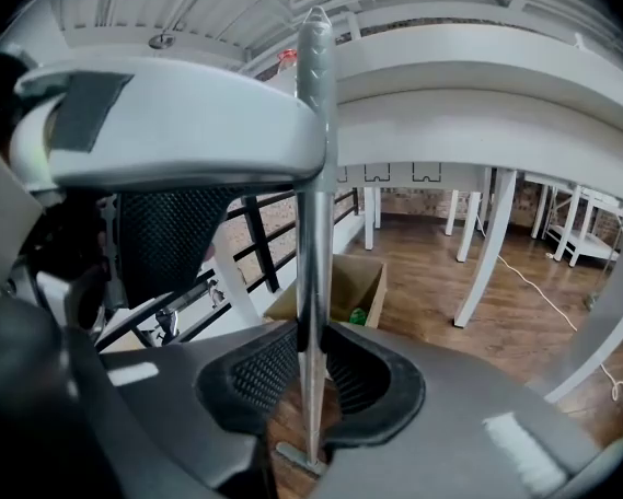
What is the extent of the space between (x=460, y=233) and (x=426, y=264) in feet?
2.324

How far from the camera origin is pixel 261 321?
0.509 m

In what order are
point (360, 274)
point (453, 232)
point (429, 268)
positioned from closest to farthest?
point (360, 274) < point (429, 268) < point (453, 232)

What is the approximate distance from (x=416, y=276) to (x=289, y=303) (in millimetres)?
791

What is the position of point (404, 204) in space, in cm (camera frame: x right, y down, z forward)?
(101.2, -48.9, 161.1)

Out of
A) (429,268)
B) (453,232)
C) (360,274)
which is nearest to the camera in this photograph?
(360,274)

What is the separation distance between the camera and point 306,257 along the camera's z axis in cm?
8.2

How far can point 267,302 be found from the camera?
2.637 feet

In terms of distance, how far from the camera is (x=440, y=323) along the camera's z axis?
23.62 inches

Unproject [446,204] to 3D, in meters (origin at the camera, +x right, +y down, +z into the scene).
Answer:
(1.375, -0.453, 1.366)

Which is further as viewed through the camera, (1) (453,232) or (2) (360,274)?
(1) (453,232)

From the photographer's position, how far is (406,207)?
1.613m

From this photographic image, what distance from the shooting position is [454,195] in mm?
1065

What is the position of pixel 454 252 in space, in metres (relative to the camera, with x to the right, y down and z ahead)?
(1.085, 0.031, 1.014)

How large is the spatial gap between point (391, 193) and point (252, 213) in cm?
154.9

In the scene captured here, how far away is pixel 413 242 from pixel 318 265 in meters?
1.433

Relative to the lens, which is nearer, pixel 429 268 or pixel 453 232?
pixel 429 268

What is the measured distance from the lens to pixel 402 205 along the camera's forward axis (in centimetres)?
163.0

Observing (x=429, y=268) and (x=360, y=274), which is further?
(x=429, y=268)

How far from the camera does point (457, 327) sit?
1.812 feet

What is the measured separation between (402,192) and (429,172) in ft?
4.900

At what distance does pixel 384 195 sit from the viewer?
1.684 metres

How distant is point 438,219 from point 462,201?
0.308m
